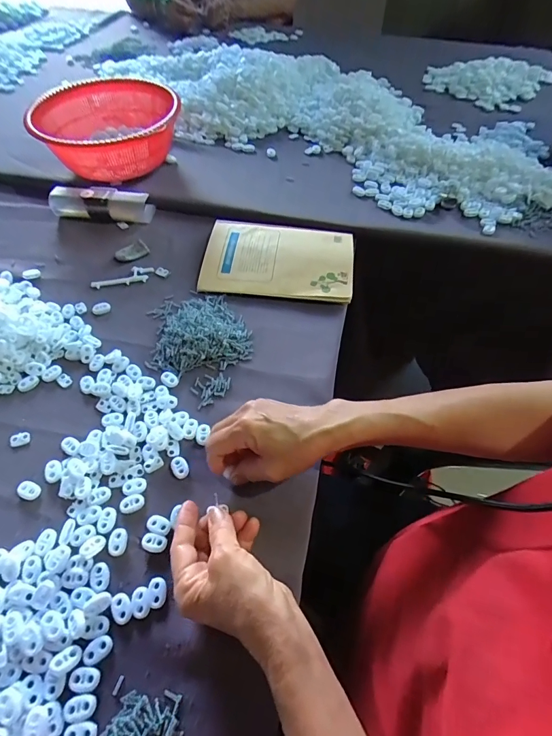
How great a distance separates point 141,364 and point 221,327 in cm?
10.5

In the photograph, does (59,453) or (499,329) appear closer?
(59,453)

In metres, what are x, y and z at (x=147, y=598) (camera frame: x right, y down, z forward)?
(-0.108, 0.193, 0.325)

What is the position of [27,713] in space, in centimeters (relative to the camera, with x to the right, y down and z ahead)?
(-18.0, 25.1, 28.2)

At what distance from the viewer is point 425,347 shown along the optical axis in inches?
29.94

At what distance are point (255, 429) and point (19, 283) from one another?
0.436m

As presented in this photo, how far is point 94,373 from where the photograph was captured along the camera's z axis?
459 mm

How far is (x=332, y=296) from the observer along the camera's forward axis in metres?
0.517

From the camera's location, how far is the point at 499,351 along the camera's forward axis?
717 mm

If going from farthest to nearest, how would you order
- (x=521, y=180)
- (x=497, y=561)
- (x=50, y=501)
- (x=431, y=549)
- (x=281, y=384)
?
(x=521, y=180), (x=281, y=384), (x=50, y=501), (x=431, y=549), (x=497, y=561)

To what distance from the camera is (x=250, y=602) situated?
0.256m

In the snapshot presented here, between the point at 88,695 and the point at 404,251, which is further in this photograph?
the point at 404,251

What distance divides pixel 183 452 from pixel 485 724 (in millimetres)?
303

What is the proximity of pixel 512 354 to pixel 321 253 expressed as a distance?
422 millimetres

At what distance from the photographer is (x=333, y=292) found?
51.9cm

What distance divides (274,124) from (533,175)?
0.478 meters

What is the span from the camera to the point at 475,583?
0.941 feet

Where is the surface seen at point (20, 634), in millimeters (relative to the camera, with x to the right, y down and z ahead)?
(-202, 211, 307)

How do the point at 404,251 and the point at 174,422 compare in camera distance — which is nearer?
the point at 174,422

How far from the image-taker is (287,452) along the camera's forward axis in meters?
0.333

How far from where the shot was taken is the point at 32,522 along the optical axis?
14.31 inches

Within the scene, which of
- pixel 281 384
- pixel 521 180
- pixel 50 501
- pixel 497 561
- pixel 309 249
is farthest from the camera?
pixel 521 180

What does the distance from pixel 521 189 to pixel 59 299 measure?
0.715 meters
